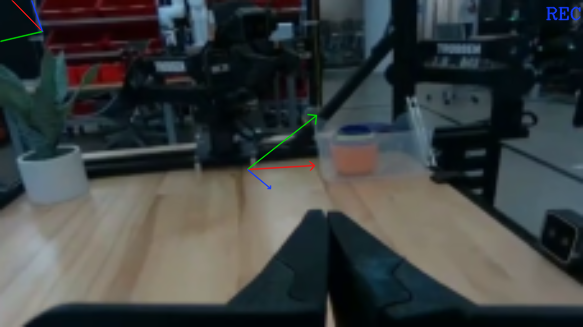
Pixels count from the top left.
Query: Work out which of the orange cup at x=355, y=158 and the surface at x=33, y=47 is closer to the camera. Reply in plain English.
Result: Pretty sure it's the orange cup at x=355, y=158.
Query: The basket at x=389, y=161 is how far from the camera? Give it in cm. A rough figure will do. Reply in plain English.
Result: The basket at x=389, y=161 sits about 68 cm away.
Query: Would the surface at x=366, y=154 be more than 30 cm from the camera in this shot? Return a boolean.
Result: true
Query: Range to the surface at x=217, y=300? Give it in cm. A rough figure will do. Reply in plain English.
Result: Approximately 39 cm.
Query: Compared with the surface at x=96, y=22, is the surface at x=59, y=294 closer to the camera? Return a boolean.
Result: true
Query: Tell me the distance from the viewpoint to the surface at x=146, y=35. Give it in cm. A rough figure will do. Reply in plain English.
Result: Somewhere near 357 cm.
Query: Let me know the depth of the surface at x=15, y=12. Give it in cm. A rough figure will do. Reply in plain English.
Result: I'd say 349 cm.
